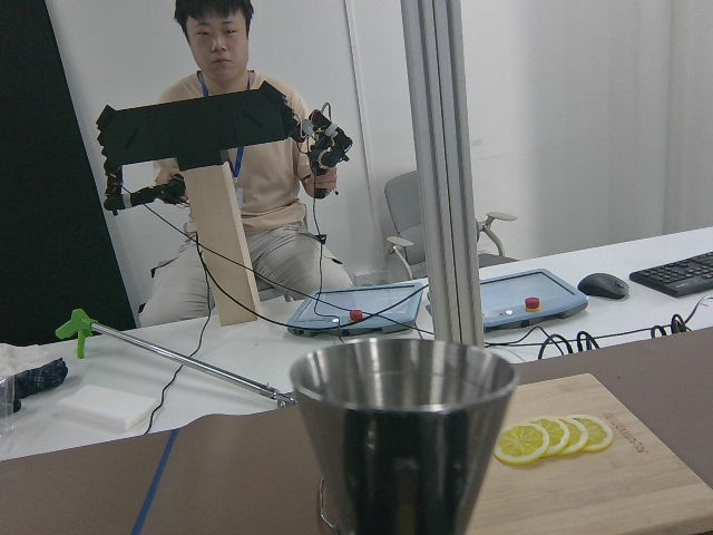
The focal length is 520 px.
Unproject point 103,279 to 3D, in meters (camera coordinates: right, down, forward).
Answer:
(-1.190, 0.041, 2.427)

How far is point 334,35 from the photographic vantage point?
2.36 metres

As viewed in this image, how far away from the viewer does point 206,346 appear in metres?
1.21

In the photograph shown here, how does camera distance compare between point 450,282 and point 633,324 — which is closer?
point 450,282

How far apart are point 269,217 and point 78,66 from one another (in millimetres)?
1266

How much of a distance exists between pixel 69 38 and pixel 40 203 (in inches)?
28.38

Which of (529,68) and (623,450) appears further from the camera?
(529,68)

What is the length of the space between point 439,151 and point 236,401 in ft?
1.99

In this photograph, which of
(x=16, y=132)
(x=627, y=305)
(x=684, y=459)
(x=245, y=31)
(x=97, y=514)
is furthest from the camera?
(x=16, y=132)

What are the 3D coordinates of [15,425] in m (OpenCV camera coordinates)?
(-0.658, 0.298, 0.991)

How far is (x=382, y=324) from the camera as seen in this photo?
3.648 ft

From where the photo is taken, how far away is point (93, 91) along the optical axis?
2272 millimetres

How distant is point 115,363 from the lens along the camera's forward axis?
3.913ft

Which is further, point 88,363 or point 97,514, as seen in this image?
point 88,363

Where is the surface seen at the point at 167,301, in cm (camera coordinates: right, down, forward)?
(-53.8, 8.8, 147.1)

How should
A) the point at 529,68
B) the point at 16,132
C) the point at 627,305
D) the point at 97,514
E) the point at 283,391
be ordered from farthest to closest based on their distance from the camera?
the point at 529,68
the point at 16,132
the point at 627,305
the point at 283,391
the point at 97,514

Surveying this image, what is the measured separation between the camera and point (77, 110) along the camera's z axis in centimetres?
228.1

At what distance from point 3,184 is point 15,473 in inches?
79.83

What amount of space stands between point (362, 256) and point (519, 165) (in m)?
0.93

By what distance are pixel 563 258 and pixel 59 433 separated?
1.23 metres

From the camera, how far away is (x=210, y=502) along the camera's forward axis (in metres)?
0.56

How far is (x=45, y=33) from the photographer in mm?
2130

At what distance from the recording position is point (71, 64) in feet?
7.31
